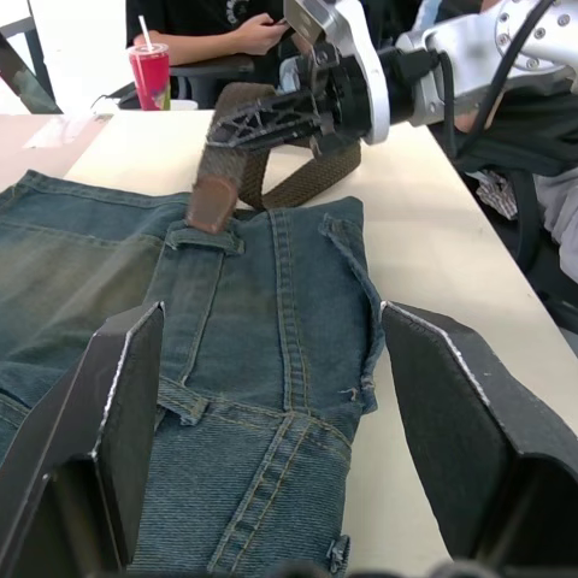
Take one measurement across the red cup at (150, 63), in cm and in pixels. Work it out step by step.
Physical size ≈ 8.1 cm
Edges: (130, 63), (169, 63)
Apparent size = 169 − 130 = 39 px
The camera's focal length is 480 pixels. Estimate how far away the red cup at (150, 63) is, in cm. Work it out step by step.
Distance = focal length × physical size ÷ apparent size = 480 × 8.1 ÷ 39 = 99.7 cm
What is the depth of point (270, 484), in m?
0.199
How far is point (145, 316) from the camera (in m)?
0.086
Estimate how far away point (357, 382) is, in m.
0.248
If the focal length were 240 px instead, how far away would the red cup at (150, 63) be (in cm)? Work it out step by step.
Distance = focal length × physical size ÷ apparent size = 240 × 8.1 ÷ 39 = 49.8 cm
